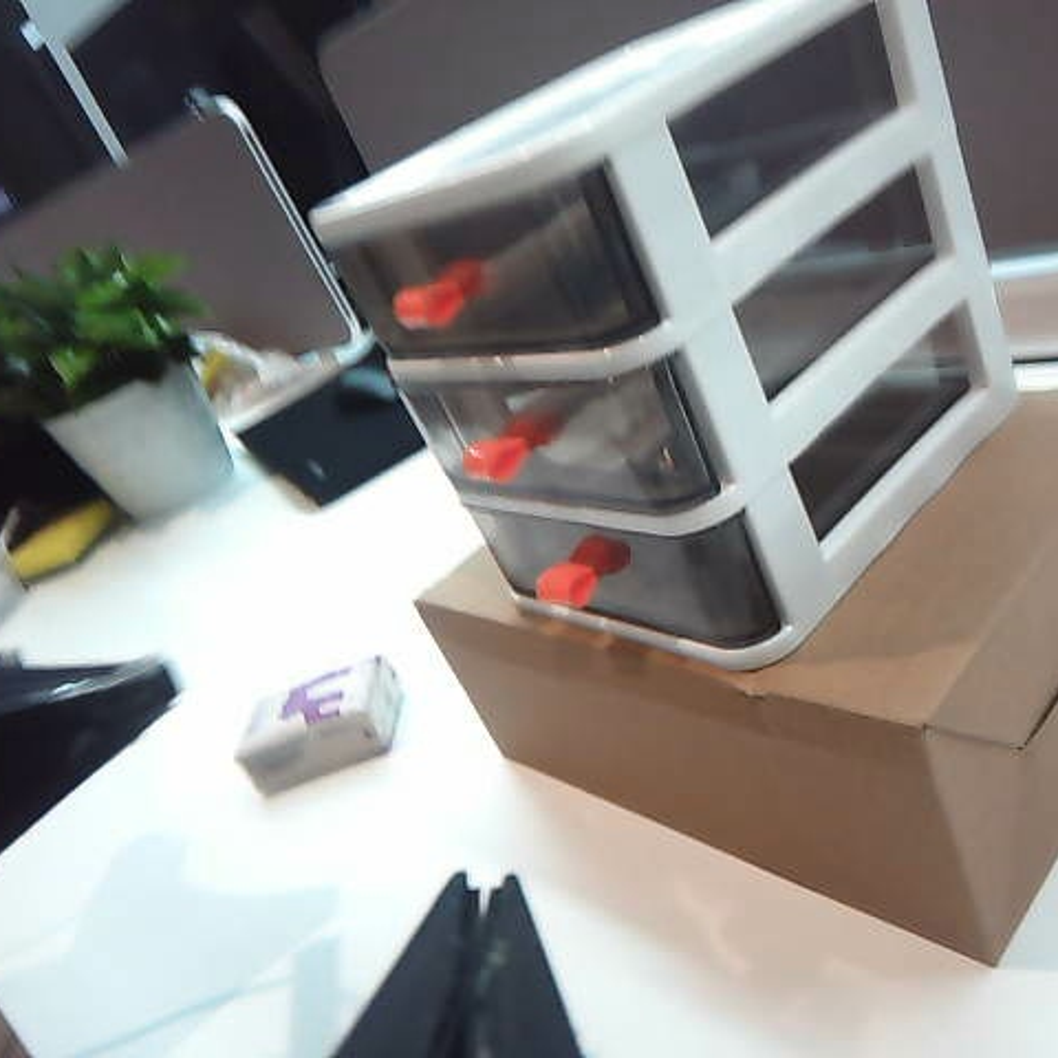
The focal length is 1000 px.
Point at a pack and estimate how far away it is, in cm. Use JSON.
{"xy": [320, 724], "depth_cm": 49.4}
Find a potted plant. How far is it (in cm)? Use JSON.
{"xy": [73, 389], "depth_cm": 92.4}
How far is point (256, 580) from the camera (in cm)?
78.3
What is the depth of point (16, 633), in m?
0.91
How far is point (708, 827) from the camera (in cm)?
35.9
